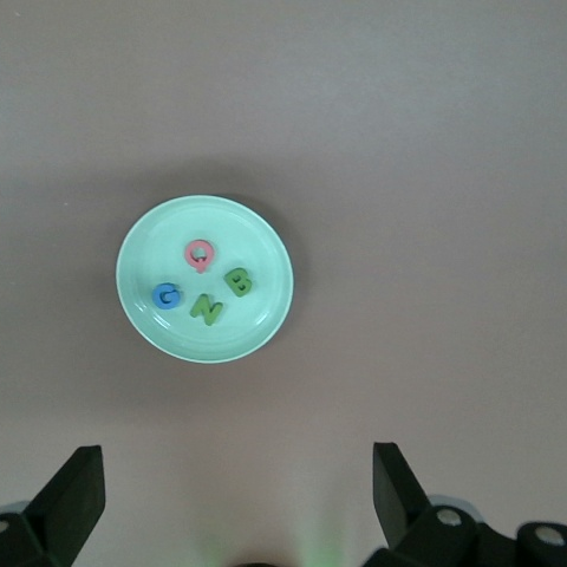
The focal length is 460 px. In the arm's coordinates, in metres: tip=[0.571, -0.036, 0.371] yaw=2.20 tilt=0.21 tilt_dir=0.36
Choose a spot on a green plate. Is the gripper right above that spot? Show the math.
Green plate: pixel (256, 242)
Going straight down, the gripper lands at: (272, 239)
Offset right in the picture ≈ -0.019 m
Offset up in the picture ≈ -0.007 m
Picture right, in the arm's axes = (cos(yaw), sin(yaw)) = (cos(2.20), sin(2.20)) = (-0.589, 0.808)
Picture up, in the arm's axes = (-sin(yaw), cos(yaw)) = (-0.808, -0.589)
Move = offset right · picture right + offset up · picture up = -0.019 · (-0.589, 0.808) + (-0.007) · (-0.808, -0.589) = (0.017, -0.011) m
Target = tip + move = (0.571, -0.036) + (0.017, -0.011) = (0.588, -0.047) m
Length of the move = √(0.017² + (-0.011)²) = 0.02025 m
Lined up (within 0.02 m)? 0.02025 ≥ 0.02, so no
